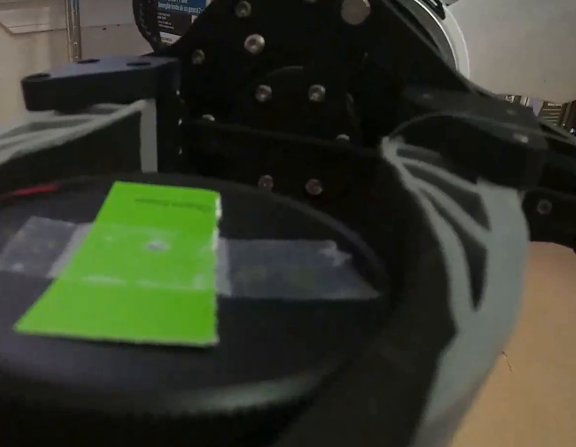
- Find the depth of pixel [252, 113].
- about 133 mm
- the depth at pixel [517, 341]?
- about 212 mm
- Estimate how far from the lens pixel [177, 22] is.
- about 716 mm
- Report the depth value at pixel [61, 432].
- about 40 mm
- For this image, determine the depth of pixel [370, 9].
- about 119 mm
